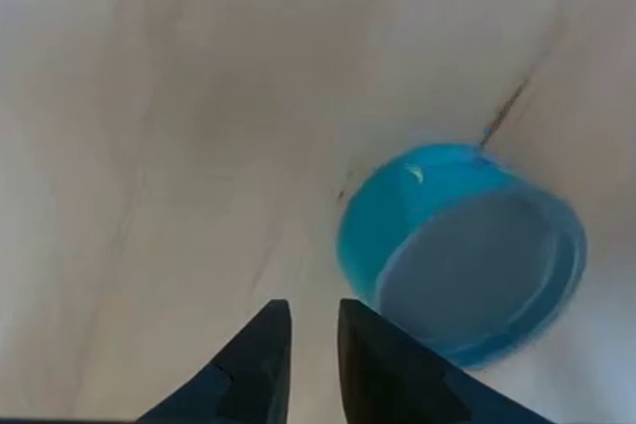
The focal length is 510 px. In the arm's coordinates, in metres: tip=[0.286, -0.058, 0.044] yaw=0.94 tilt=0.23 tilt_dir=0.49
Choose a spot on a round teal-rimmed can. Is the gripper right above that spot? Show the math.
Round teal-rimmed can: at (462, 242)
Going straight down, the gripper lands at: (261, 222)
Gap right in the picture: about 0.050 m
Gap up in the picture: about 0.003 m
Picture right, in the arm's axes = (cos(yaw), sin(yaw)) = (cos(0.94), sin(0.94)) = (0.590, 0.808)
Picture up, in the arm's axes = (-sin(yaw), cos(yaw)) = (-0.808, 0.590)
Move = gap right * picture right + gap up * picture up = 0.050 * (0.590, 0.808) + 0.003 * (-0.808, 0.590) = (0.027, 0.042) m
Goal = tip + move = (0.286, -0.058) + (0.027, 0.042) = (0.313, -0.016) m
Distance to move = sqrt(0.027^2 + 0.042^2) = 0.050 m
Lined up (within 0.02 m)? 0.050 >= 0.02, so no
